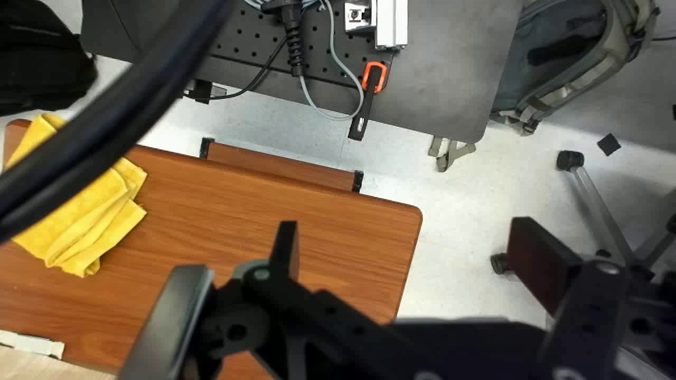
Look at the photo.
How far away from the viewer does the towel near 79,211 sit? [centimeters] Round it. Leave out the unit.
51
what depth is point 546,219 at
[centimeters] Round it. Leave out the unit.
128
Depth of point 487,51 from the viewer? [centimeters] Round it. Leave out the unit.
50
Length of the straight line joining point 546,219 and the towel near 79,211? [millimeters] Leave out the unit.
1278
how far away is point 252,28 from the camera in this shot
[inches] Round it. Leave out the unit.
20
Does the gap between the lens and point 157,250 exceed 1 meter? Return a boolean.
false
